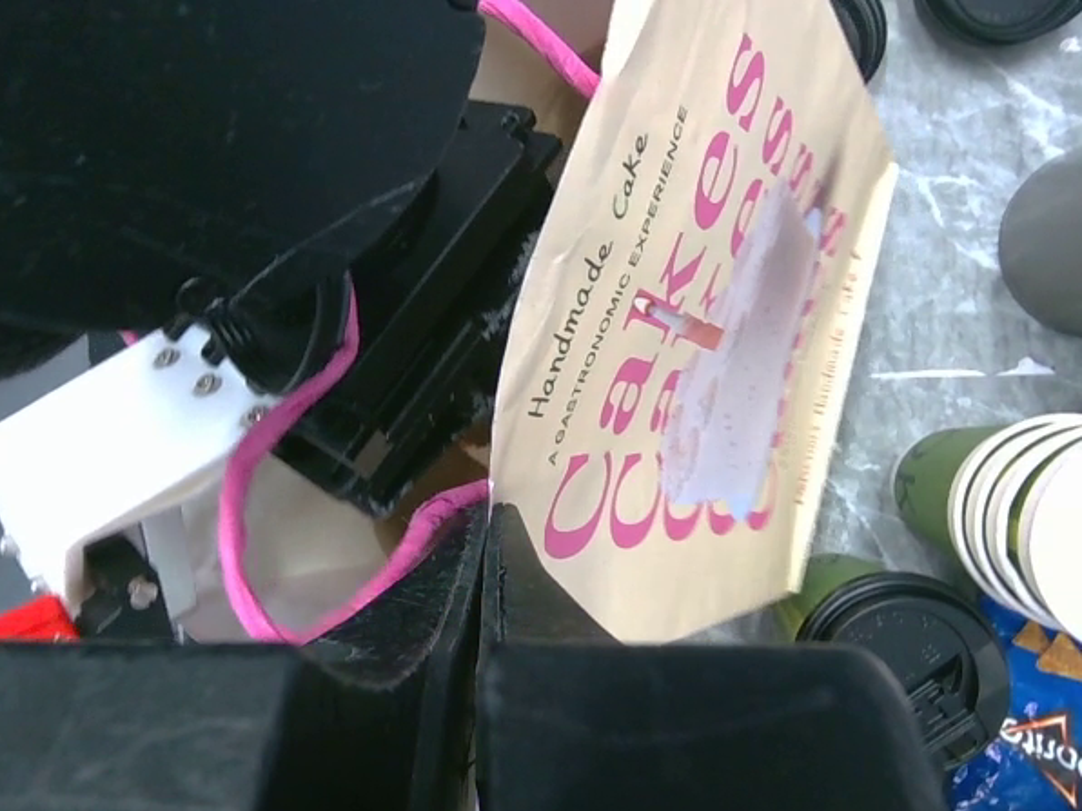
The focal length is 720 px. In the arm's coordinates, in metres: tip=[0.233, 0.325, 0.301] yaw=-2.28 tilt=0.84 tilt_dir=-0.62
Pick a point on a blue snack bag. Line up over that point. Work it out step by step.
Blue snack bag: at (1019, 793)
Spot straight below the gripper: (561, 441)
Error right in the image: about 0.230 m
Error up in the image: about -0.170 m
Image right, in the arm's axes = (cos(yaw), sin(yaw)) = (cos(-2.28), sin(-2.28)) = (-0.651, -0.759)
Image up, in the arm's axes = (-sin(yaw), cos(yaw)) = (0.759, -0.651)
Move = error right * image right + error up * image up = 0.230 * (-0.651, -0.759) + (-0.170) * (0.759, -0.651) = (-0.279, -0.064) m
New position = tip + move = (0.233, 0.325) + (-0.279, -0.064) = (-0.046, 0.261) m
Distance to move = sqrt((-0.279)^2 + (-0.064)^2) = 0.286 m
Lined up before moving (within 0.02 m)? 0.286 >= 0.02, so no
